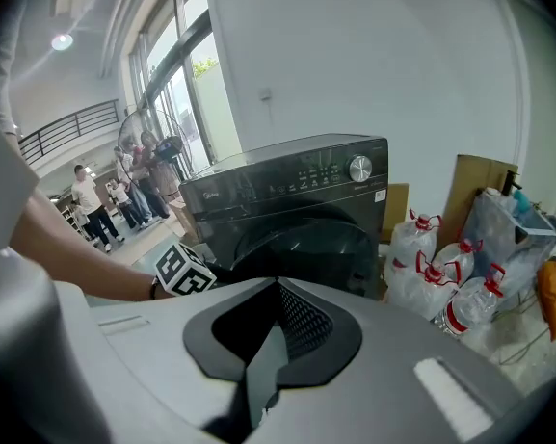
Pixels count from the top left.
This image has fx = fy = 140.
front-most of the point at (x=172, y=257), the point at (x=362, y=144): the point at (x=172, y=257)
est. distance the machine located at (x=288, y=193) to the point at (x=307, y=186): 2 in
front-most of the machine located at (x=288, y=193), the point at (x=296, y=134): the machine located at (x=288, y=193)
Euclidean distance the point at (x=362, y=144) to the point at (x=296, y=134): 32 in
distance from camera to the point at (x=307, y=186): 13 in
